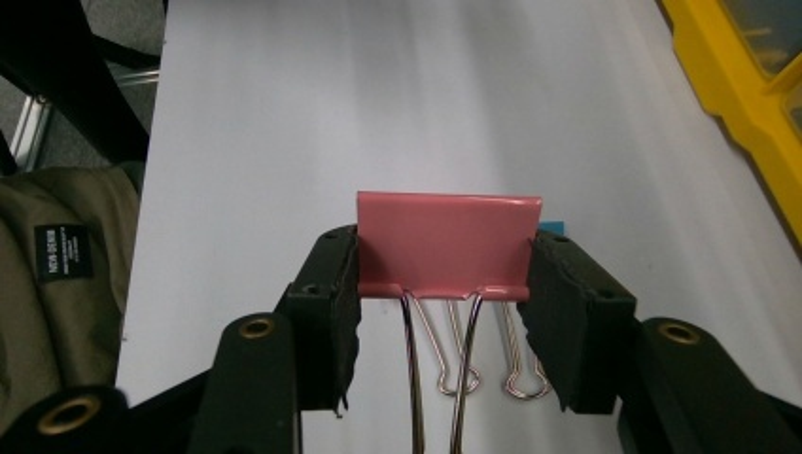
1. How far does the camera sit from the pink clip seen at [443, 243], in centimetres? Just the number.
8.4
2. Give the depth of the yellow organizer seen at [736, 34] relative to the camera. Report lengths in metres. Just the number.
0.210
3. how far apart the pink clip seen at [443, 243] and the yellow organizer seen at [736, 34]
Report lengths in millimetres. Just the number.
231
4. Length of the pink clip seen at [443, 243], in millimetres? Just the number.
35
